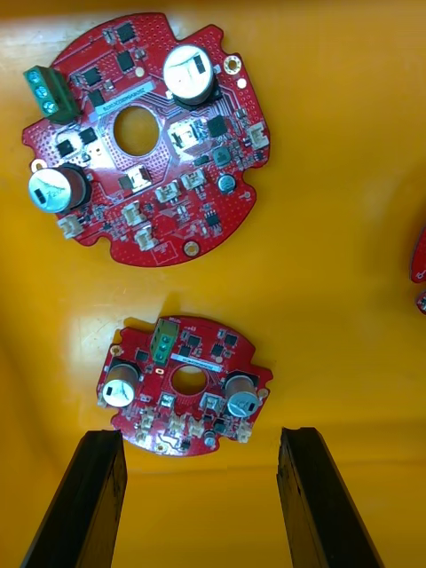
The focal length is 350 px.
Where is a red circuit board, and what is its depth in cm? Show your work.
Location: (104, 162)
Edge pixels: (94, 28), (211, 248)
Size in pixels = √((211 − 94)² + (248 − 28)²) = 249 px
Physical size ≈ 9.0 cm
Distance = focal length × physical size / size in pixels = 350 × 9.0 / 249 = 12.7 cm
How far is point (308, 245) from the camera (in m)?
0.16
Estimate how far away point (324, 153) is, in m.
0.14
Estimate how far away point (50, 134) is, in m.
0.14
